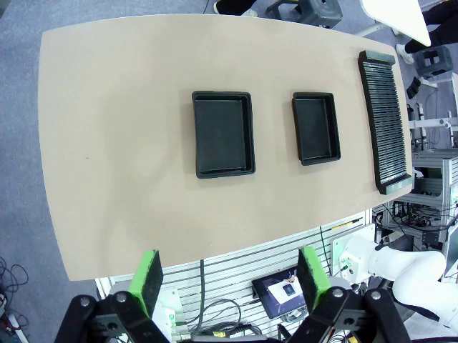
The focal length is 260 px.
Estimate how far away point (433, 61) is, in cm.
214.0
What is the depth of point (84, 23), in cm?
45.8
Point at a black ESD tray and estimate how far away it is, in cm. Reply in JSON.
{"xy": [225, 151], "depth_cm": 59.3}
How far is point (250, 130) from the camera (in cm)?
58.6
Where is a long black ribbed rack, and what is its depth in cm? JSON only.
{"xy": [388, 146], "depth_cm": 76.2}
